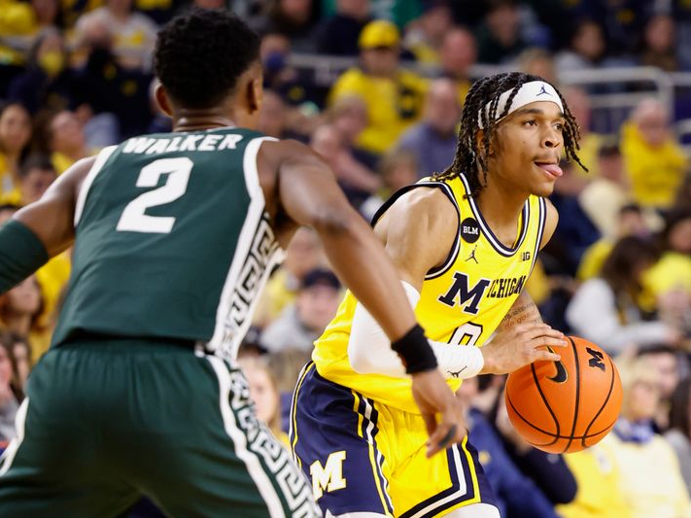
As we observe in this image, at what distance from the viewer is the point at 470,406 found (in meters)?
12.1

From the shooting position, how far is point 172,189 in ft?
18.6

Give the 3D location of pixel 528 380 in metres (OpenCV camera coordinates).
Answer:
(0.66, 0.44, 8.24)

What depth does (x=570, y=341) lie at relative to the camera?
827 cm

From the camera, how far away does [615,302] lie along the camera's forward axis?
1734cm

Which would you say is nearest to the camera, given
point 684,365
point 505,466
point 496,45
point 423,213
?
point 423,213

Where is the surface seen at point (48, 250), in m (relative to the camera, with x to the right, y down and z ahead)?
(-0.79, -0.02, 6.04)

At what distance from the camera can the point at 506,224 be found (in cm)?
809

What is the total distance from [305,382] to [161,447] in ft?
9.51

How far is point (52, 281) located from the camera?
563 inches

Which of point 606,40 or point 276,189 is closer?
point 276,189

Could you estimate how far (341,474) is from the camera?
296 inches

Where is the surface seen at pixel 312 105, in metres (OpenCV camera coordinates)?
(-0.30, -1.42, 20.89)

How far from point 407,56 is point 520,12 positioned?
3.91 meters

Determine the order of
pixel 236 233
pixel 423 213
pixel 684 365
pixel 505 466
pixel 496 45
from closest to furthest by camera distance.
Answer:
pixel 236 233 < pixel 423 213 < pixel 505 466 < pixel 684 365 < pixel 496 45

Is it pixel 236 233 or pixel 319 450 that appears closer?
pixel 236 233

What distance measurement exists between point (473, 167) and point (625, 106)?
626 inches

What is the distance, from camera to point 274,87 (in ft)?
66.2

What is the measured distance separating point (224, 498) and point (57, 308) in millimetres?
7295

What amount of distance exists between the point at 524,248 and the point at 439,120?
11.4 m

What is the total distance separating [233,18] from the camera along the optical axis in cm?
605

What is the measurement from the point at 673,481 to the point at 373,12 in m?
12.3

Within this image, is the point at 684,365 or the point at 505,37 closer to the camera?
the point at 684,365
